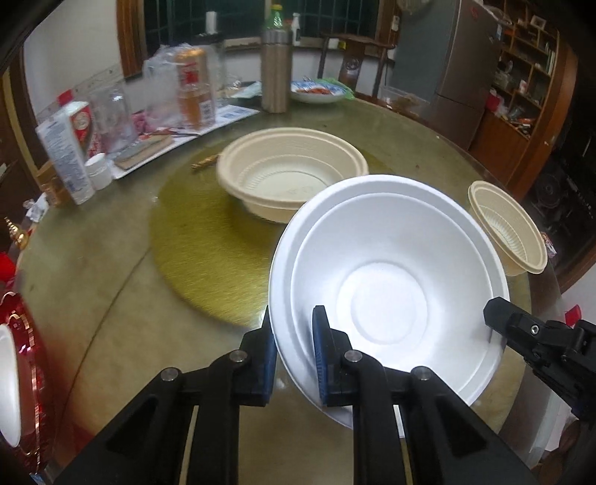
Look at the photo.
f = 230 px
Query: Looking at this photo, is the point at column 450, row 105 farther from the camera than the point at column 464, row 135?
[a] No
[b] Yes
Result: a
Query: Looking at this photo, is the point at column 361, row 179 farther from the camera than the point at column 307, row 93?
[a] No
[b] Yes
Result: a
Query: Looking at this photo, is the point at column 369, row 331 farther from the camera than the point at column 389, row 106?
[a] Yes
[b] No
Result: b
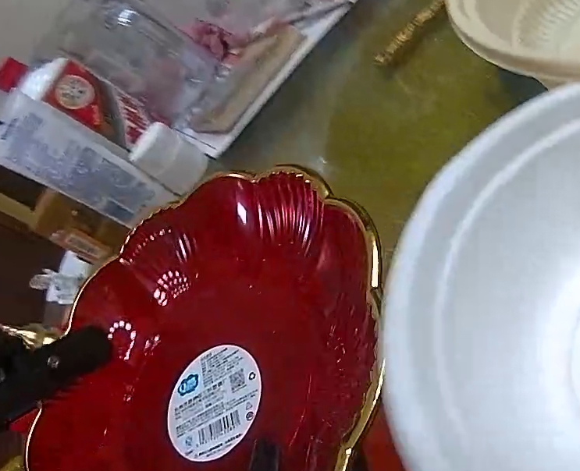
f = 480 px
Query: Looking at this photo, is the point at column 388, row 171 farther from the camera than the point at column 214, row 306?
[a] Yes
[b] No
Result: a
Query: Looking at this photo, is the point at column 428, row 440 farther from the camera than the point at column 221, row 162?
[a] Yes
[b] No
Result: b
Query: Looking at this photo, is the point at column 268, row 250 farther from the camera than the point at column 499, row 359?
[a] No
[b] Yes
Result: b
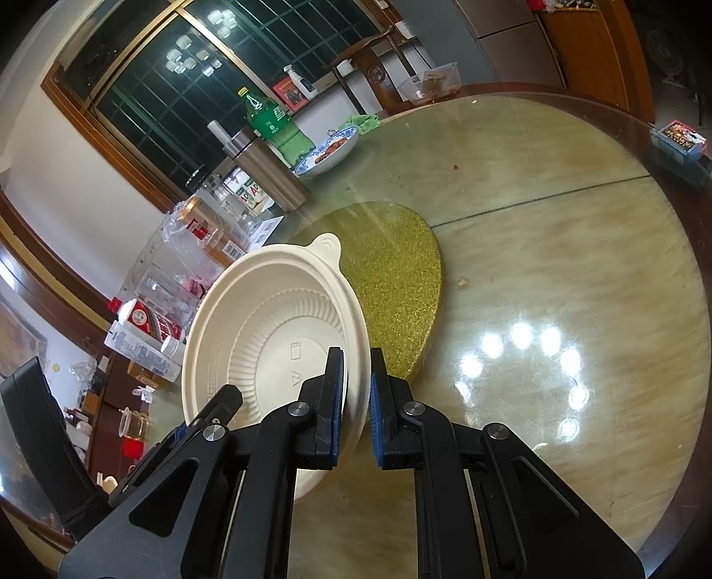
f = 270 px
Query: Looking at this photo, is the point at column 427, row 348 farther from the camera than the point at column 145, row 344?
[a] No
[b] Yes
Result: a
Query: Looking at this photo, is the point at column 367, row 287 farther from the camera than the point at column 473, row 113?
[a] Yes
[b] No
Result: b
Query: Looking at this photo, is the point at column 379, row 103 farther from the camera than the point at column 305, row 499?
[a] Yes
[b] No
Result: a
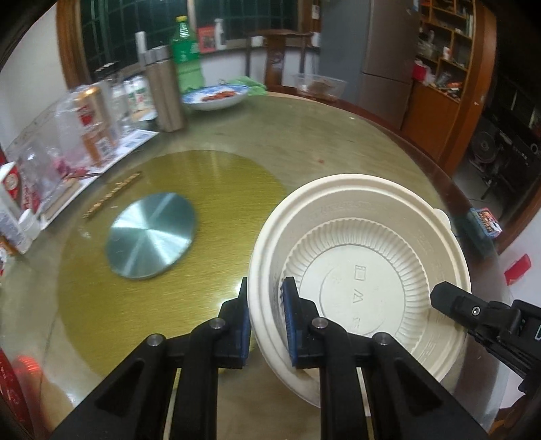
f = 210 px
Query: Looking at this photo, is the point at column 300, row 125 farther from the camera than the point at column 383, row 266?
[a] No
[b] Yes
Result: b
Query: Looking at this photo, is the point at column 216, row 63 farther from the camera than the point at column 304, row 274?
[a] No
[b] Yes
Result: b
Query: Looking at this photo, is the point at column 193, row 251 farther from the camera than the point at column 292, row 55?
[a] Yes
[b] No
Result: b
